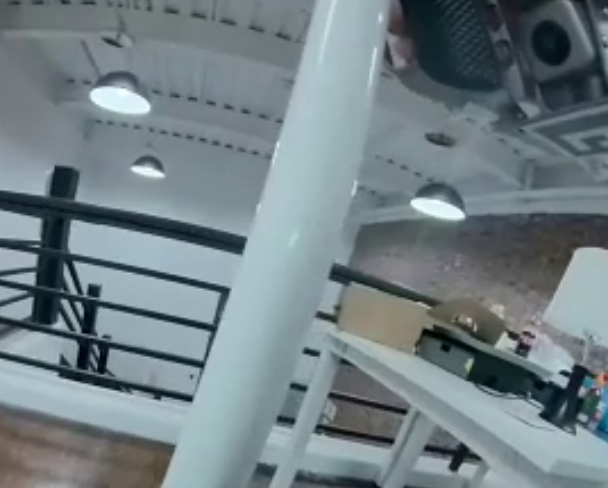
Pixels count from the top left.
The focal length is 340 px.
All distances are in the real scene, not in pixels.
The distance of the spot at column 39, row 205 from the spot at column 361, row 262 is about 258.2 inches.
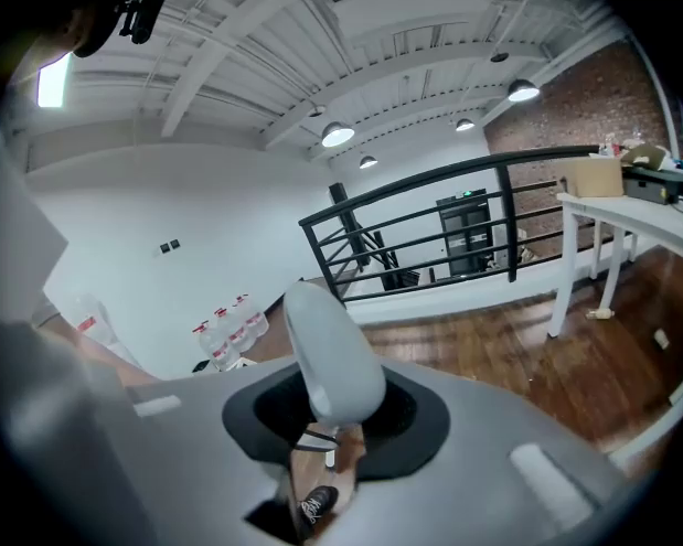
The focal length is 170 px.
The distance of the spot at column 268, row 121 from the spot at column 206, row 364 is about 147.5 inches.
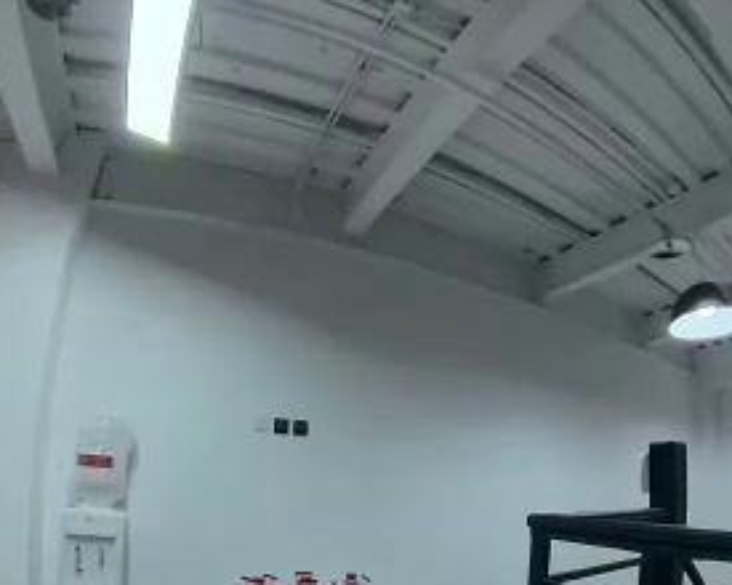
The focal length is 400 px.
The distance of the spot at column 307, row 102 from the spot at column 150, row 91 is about 38.9 inches.
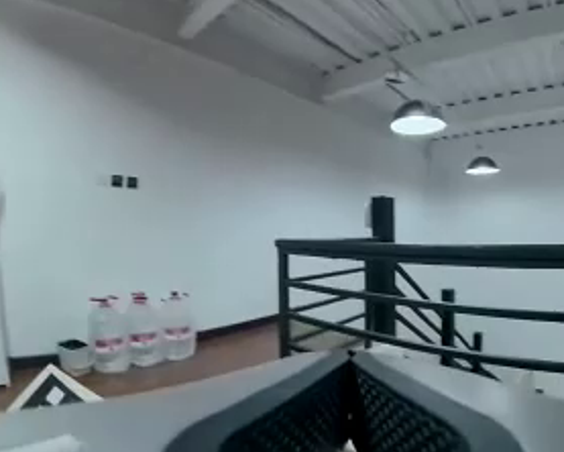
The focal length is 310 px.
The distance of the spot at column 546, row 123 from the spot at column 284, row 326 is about 233.7 inches.
